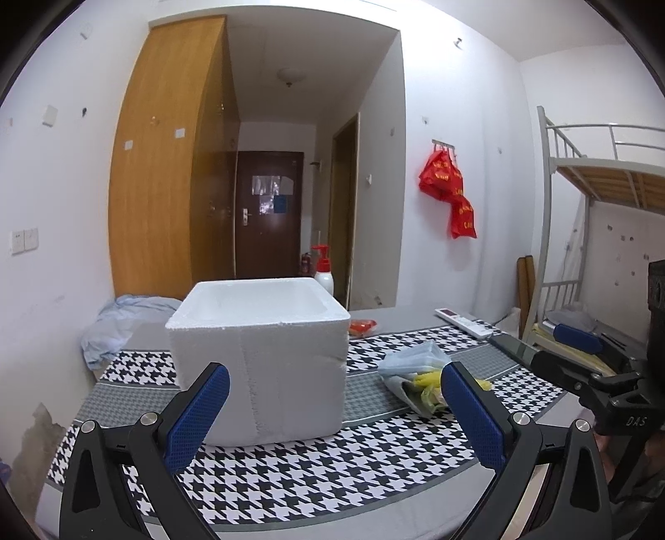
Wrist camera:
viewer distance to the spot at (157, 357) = 1.3 feet
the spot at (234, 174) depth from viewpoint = 11.1 feet
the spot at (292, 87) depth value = 7.3 feet
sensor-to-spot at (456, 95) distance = 4.4 feet
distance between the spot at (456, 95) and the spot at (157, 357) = 7.4 feet
